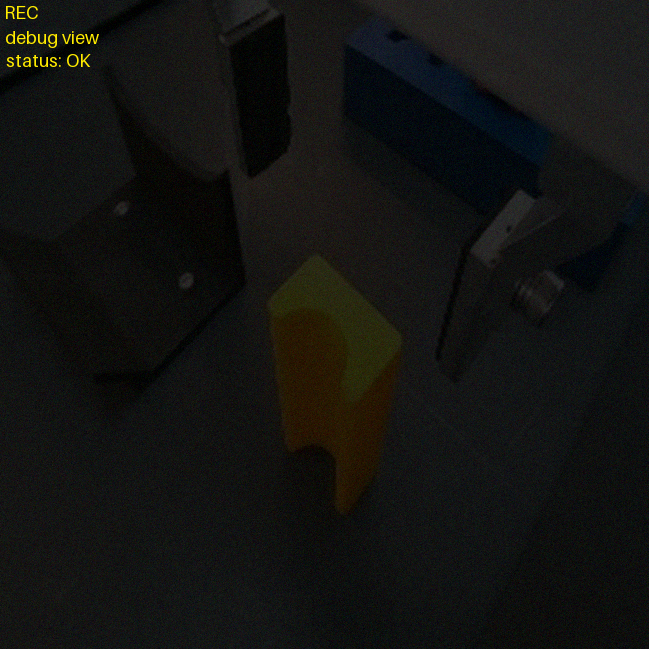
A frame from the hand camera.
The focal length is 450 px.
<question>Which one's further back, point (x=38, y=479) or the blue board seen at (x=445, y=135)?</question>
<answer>The blue board seen at (x=445, y=135).</answer>
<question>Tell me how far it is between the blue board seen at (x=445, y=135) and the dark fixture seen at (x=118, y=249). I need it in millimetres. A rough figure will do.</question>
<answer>243 mm.</answer>
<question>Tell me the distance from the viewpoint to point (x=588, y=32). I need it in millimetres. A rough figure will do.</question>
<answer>61 mm.</answer>
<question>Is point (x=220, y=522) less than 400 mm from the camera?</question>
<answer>Yes.</answer>
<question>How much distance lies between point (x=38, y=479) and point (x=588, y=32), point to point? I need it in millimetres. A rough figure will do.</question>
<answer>286 mm.</answer>
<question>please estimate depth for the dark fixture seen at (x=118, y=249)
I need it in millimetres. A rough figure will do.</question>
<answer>312 mm.</answer>
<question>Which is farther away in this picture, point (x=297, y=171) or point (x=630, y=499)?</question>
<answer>Point (x=297, y=171).</answer>
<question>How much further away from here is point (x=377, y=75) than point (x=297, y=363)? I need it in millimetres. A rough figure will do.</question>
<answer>149 mm.</answer>
